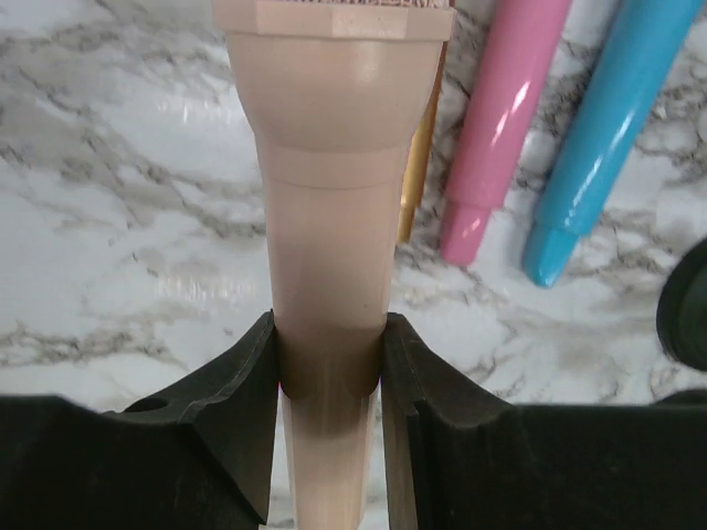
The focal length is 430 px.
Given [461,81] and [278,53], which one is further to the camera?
[461,81]

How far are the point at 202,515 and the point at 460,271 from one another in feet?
0.722

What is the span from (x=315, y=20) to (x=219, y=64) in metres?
0.168

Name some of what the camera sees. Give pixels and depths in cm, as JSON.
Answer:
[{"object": "handle", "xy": [328, 363], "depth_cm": 11.8}]

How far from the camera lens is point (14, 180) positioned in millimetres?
214

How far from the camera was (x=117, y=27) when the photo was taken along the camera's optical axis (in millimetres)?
201

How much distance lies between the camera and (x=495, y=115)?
8.28 inches

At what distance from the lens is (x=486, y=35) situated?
227mm

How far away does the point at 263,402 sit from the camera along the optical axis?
102 millimetres

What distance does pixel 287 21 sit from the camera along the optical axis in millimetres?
69

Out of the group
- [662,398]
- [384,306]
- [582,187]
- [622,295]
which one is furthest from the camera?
[662,398]

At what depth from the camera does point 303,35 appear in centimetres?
7.0

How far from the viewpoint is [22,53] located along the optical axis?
199mm

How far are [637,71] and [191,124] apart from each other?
0.737 ft

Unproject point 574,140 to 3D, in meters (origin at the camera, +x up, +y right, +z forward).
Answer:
(0.070, 0.117, 0.231)

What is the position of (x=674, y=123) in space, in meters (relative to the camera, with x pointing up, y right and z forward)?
(0.089, 0.191, 0.257)

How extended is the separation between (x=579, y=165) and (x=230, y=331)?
21.6cm

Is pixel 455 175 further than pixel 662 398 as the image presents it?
No
